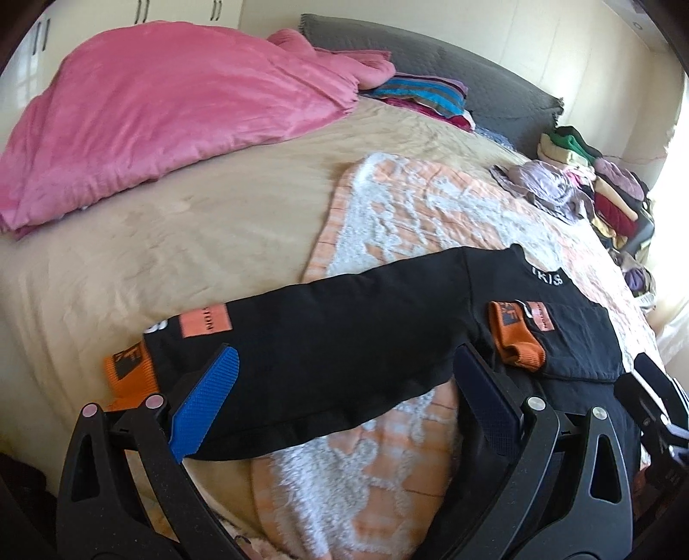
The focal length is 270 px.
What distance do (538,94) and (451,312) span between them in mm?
2244

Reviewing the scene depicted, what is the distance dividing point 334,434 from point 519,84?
92.51 inches

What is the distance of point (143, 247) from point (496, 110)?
7.084 ft

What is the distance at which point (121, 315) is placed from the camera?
0.595 ft

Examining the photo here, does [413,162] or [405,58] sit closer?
[413,162]

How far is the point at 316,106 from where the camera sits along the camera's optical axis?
1.995 feet

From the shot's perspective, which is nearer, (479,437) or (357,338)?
(479,437)

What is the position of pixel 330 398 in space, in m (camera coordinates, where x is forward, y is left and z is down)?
(0.168, 0.010, 0.085)

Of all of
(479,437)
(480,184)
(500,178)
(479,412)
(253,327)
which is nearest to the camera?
(479,412)

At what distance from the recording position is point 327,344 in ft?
0.662

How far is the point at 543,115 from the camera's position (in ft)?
4.319

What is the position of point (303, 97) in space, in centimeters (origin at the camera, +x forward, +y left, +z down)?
(54.3, 10.0, -43.5)

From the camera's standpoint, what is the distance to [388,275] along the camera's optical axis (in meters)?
0.270

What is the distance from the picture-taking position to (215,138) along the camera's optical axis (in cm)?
38.0

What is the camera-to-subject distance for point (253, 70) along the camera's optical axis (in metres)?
0.387

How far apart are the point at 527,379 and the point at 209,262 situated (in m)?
0.351

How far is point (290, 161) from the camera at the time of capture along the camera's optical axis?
464mm
